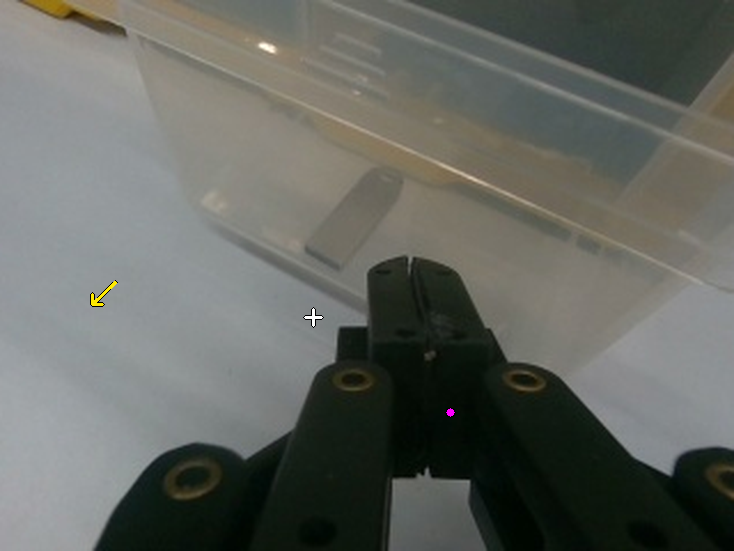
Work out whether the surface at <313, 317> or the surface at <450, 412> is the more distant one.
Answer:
The surface at <313, 317>.
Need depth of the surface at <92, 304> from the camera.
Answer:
About 14.7 centimeters.
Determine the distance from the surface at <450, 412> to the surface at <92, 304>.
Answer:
About 11.7 centimeters.
